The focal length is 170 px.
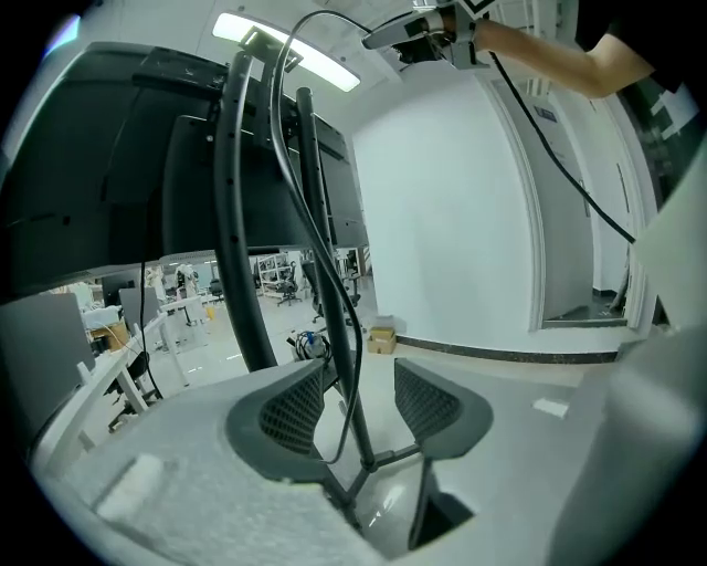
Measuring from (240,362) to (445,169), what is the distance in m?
2.720

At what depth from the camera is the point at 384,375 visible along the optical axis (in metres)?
1.194

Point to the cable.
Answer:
[357, 354]

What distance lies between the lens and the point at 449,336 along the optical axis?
50.28 inches

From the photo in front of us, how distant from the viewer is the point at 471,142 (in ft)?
2.852

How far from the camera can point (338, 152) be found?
0.521 metres

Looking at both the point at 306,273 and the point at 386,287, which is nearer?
the point at 386,287

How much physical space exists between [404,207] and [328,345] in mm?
1304

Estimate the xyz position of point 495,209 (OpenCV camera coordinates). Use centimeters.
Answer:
(96.7, -48.1, 89.6)

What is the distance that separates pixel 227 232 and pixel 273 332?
263.8cm

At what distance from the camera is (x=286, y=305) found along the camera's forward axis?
3919mm

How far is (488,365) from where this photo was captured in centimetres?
98.7

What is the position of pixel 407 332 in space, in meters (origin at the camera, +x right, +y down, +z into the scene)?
(0.511, 0.515, 1.547)

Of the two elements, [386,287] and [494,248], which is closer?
[494,248]

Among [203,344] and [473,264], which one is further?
[203,344]

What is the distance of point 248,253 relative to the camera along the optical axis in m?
0.223

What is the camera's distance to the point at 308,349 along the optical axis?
0.434 meters

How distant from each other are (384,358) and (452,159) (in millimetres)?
1746
